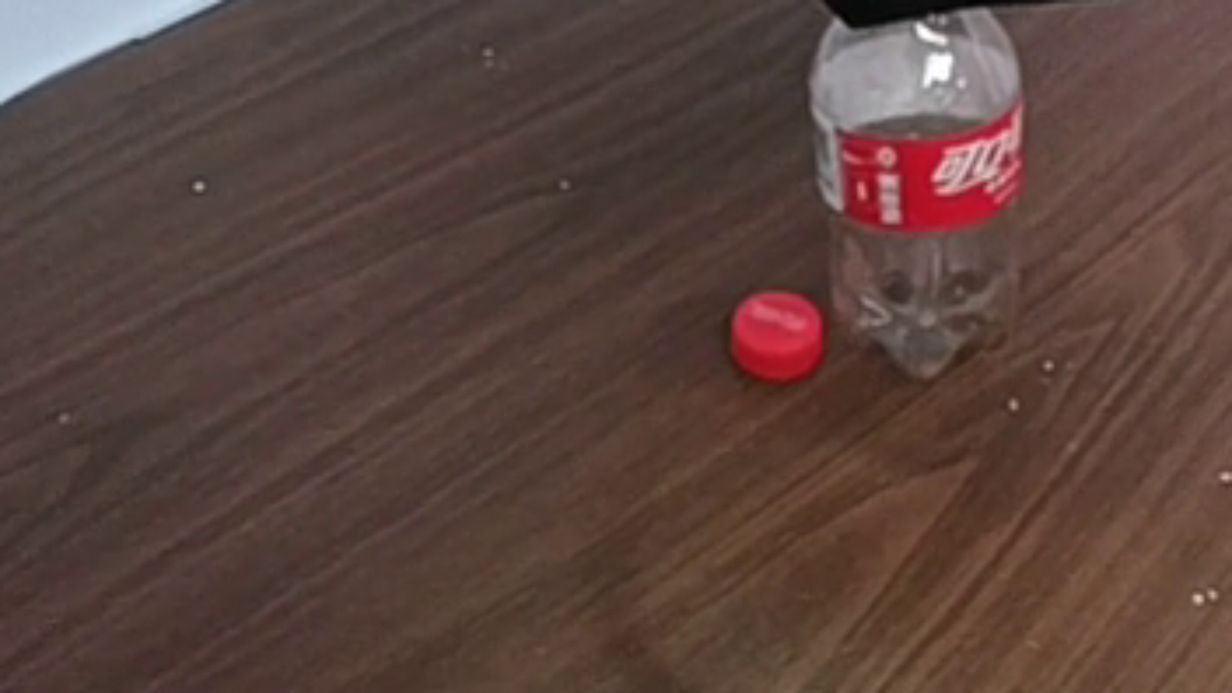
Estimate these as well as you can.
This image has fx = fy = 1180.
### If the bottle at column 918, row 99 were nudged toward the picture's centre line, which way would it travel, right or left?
left

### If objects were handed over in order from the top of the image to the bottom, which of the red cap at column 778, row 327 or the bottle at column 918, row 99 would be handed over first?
the bottle

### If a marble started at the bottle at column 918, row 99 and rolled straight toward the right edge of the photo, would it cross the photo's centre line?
no

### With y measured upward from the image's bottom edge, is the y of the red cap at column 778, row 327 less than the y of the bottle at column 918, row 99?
yes

